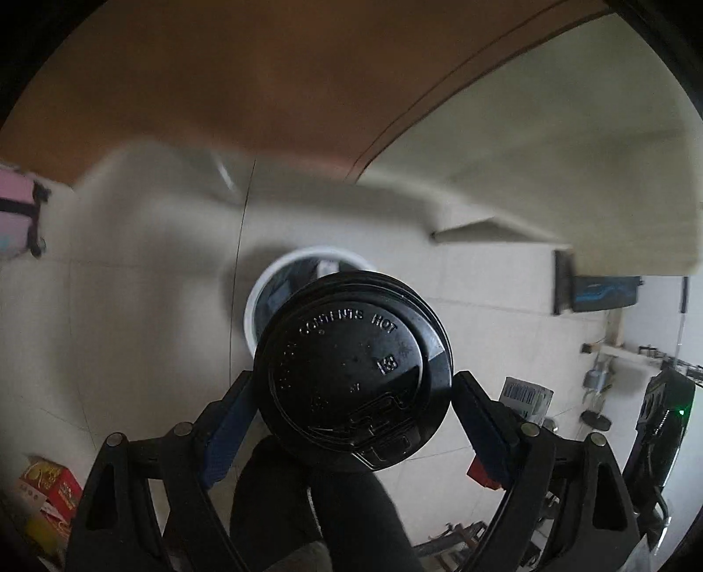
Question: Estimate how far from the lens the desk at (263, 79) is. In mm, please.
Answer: Approximately 100 millimetres.

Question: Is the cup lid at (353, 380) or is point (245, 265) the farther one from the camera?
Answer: Point (245, 265).

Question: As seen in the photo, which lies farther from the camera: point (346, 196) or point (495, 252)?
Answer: Point (495, 252).

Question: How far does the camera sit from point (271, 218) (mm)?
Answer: Approximately 694 millimetres.

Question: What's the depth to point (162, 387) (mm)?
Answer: Approximately 651 millimetres.

